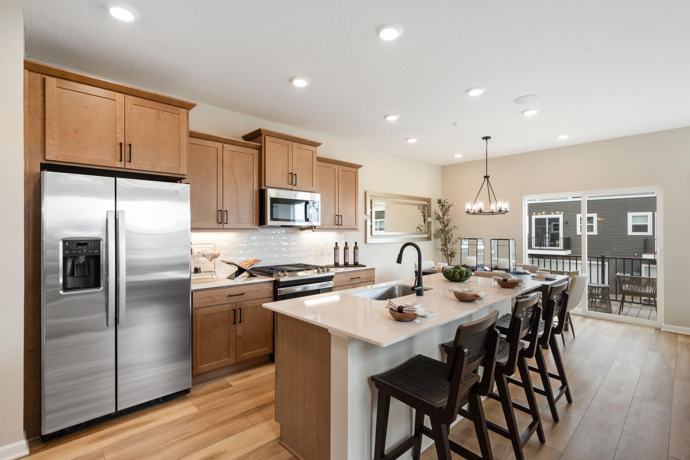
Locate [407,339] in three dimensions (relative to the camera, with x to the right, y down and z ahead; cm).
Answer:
(39, 69, 217)

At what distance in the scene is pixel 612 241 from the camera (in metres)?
5.32

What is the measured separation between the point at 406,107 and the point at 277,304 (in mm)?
2649

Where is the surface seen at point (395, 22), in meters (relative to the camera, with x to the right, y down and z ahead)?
(0.33, -1.36, 2.24)

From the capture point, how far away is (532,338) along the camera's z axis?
7.47 feet

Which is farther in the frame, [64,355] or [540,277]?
[540,277]

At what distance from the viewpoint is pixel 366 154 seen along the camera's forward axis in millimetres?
5633

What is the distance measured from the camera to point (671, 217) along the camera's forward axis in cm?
467

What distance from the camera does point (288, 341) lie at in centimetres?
218

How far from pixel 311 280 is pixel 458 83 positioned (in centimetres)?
251

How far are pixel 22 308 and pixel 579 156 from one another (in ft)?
22.4

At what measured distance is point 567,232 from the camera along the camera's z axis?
5.74 m

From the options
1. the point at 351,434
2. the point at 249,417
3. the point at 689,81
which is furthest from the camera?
the point at 689,81

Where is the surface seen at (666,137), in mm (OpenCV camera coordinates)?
(4407, -1269, 4688)

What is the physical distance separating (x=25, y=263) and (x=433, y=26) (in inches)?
124

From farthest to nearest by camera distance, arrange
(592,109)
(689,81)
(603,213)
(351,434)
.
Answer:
(603,213)
(592,109)
(689,81)
(351,434)

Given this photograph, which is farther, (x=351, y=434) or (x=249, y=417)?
(x=249, y=417)

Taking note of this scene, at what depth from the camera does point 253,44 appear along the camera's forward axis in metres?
2.51

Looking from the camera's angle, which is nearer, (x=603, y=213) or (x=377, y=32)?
(x=377, y=32)

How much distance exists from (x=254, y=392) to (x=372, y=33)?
3.02 meters

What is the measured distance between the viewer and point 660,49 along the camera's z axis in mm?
2566

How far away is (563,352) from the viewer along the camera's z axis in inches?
155

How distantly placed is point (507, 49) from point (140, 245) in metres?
3.13
